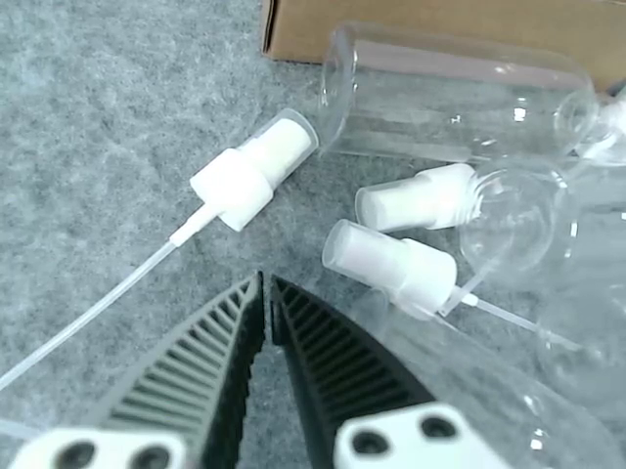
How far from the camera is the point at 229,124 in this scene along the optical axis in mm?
173

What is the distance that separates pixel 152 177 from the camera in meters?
0.16

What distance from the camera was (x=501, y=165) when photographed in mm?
177

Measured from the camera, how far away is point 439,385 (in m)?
0.16

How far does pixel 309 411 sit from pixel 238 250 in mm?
82

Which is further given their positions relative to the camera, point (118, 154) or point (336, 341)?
point (118, 154)

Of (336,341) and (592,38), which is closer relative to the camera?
(336,341)

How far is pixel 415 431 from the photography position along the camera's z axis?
0.243 feet

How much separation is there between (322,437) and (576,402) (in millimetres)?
137

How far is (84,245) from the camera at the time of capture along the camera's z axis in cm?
15.1

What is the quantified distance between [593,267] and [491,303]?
49mm

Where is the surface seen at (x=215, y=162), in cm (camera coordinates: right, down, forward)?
(-3.3, -2.5, 15.1)

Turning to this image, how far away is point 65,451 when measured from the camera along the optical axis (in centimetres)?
6.9

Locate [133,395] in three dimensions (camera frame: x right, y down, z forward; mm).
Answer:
(-34, 31, 86)

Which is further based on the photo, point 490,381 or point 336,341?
point 490,381

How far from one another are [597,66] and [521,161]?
0.04 metres

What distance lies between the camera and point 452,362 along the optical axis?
6.45 inches

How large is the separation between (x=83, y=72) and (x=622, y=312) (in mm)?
236

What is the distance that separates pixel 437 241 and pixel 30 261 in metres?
0.15

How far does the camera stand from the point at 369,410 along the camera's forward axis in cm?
8.3

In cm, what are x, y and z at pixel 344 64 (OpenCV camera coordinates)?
(1.2, -6.0, 15.5)
